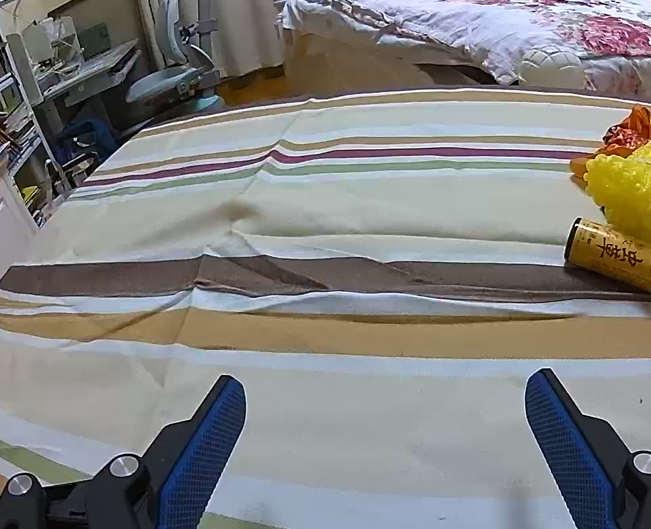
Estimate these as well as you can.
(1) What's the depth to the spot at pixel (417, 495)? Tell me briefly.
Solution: The spot at pixel (417, 495) sits about 12.2 centimetres away.
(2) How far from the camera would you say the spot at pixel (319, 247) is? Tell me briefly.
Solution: Its depth is about 22.6 centimetres.
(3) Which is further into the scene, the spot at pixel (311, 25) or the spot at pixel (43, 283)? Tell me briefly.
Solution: The spot at pixel (311, 25).
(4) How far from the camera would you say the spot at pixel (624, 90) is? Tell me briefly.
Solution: That's 50.7 centimetres.
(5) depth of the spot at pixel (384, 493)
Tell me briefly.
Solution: 12.5 centimetres, roughly.
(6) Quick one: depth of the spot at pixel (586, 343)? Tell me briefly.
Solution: It's 14.7 centimetres away.
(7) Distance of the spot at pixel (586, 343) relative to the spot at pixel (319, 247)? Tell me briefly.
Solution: Somewhere around 14.4 centimetres.
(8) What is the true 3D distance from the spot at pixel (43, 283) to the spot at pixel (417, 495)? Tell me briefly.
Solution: approx 29.5 centimetres
